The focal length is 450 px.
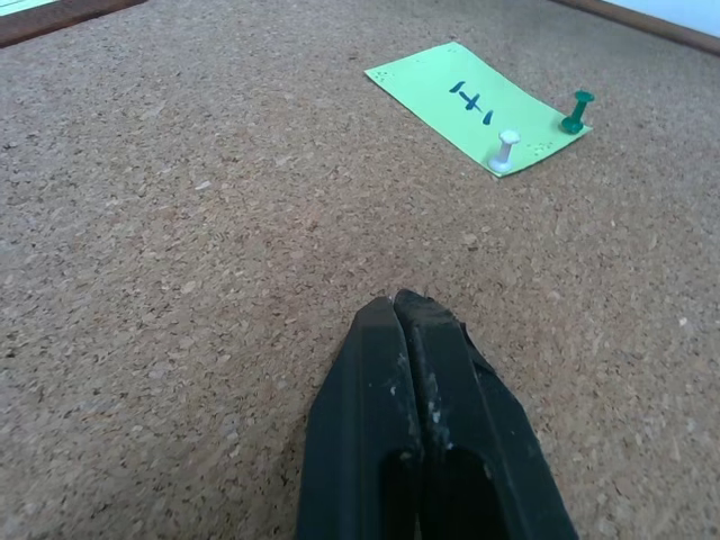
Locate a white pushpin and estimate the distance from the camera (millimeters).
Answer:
(504, 150), 140 millimeters

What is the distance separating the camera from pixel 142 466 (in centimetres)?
8.0

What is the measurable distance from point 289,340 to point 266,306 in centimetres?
1.1

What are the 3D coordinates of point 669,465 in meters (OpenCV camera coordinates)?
(0.064, 0.040, 0.091)

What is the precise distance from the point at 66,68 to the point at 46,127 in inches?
1.39

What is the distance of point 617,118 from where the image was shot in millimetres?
173

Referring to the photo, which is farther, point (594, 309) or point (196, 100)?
point (196, 100)

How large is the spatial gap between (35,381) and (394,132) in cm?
12.2

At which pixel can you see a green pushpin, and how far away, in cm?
(578, 114), 15.3 cm

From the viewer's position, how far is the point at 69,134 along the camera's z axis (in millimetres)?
133

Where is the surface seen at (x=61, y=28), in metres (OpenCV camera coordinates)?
(-0.117, -0.097, 0.172)

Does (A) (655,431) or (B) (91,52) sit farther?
(B) (91,52)

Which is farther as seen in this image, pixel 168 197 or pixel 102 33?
pixel 102 33

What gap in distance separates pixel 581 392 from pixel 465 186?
6.9cm

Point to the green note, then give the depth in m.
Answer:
(477, 104), 0.167 m

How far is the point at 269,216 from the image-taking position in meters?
0.121

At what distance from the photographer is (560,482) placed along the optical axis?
0.283 ft

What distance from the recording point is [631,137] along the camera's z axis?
0.165m

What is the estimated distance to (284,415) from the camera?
0.290 feet

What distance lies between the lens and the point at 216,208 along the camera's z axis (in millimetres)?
121
